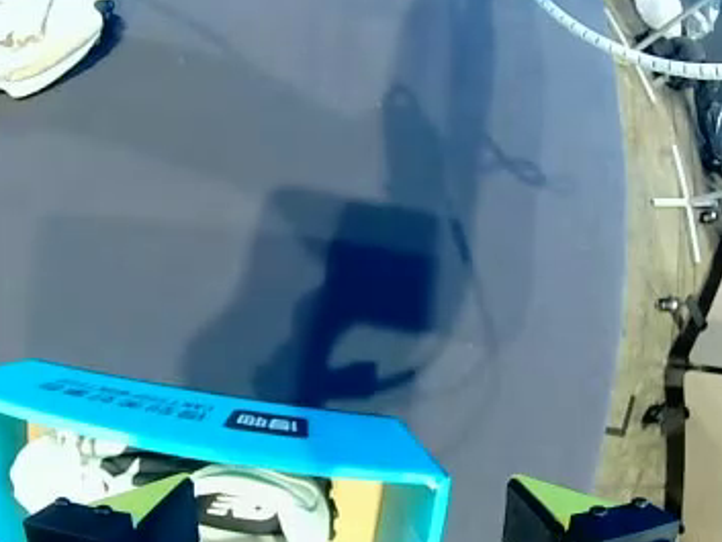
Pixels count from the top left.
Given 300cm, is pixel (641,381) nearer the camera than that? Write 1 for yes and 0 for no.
1
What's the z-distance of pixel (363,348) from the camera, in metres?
0.365
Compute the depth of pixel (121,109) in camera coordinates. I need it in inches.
14.2
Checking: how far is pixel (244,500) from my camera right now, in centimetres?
29.4
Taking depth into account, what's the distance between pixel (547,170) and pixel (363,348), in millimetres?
258
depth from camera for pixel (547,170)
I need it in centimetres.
40.7
